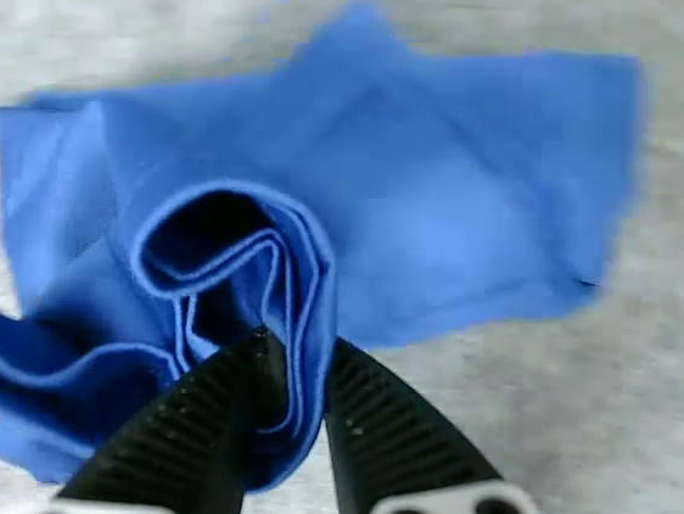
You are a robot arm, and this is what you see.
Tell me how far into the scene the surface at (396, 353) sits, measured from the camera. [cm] 22.8 cm
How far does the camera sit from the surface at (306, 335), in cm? 12.0 cm
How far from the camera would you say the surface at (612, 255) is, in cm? 21.7 cm
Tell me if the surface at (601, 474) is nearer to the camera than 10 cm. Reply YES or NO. NO
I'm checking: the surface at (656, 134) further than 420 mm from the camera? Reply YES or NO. NO
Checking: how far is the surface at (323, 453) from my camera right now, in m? 0.243 m
